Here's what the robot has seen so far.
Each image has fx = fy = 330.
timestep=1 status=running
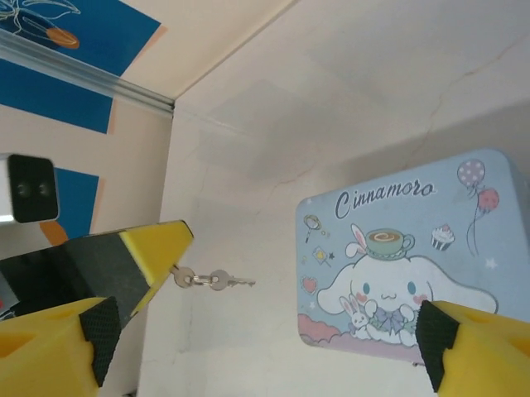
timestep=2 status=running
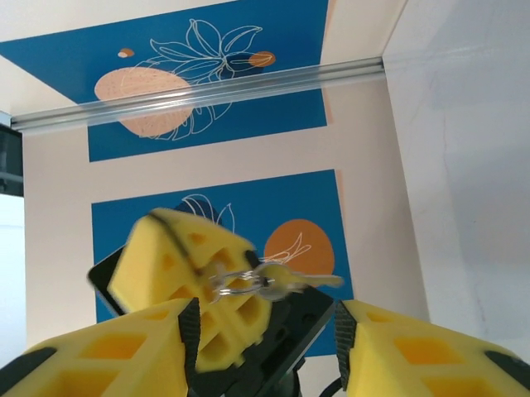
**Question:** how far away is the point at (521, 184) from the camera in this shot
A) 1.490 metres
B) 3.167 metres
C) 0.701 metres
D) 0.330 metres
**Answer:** D

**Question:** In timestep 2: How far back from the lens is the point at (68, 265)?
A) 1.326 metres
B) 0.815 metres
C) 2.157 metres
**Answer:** B

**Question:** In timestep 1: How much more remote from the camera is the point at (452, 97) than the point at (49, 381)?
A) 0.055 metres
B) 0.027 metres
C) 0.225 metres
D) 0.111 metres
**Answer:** C

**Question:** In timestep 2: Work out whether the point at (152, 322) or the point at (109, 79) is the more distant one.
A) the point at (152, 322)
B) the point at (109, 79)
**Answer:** B

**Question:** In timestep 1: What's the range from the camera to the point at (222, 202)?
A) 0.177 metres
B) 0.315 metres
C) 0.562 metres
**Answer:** C

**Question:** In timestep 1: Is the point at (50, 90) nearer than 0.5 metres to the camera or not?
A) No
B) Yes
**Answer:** A

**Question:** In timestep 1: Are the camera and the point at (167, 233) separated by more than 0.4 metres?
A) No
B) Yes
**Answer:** A

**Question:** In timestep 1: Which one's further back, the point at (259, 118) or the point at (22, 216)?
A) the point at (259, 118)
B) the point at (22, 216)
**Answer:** A

